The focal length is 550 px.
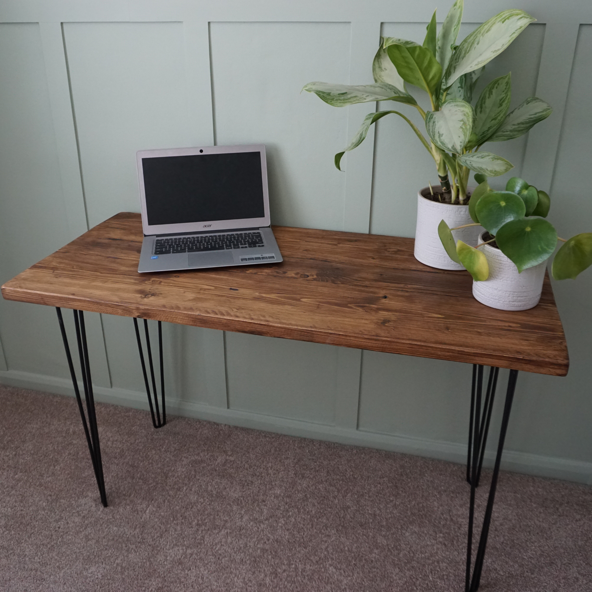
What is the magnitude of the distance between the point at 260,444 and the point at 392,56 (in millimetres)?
1299

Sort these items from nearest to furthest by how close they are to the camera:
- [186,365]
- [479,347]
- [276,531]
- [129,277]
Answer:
1. [479,347]
2. [129,277]
3. [276,531]
4. [186,365]

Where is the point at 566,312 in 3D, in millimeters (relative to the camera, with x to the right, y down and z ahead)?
(748, 44, 1526)

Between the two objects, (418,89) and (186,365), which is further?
(186,365)

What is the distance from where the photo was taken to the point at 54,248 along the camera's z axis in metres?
1.88

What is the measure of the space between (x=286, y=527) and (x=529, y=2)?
1.48 m

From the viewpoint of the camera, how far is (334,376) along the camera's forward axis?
1796mm

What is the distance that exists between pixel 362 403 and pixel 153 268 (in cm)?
86

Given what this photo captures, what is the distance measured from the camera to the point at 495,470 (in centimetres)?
117

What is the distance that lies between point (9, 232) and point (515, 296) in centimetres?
165

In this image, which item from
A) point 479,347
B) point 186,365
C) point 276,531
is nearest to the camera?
point 479,347

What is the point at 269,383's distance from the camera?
1.88 metres

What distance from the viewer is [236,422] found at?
77.5 inches

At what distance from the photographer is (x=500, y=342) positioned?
1031mm

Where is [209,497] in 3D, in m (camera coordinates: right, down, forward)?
(-0.26, 0.61, 1.67)

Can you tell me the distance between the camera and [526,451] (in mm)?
1754

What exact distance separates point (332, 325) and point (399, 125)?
0.64 metres

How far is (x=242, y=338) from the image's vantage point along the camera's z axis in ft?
5.98

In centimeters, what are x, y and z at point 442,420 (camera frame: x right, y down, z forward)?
(47, 40, 177)

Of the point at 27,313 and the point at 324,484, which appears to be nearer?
the point at 324,484

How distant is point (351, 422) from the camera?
1.85 metres

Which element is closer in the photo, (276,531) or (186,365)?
(276,531)

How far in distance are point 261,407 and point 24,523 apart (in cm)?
79
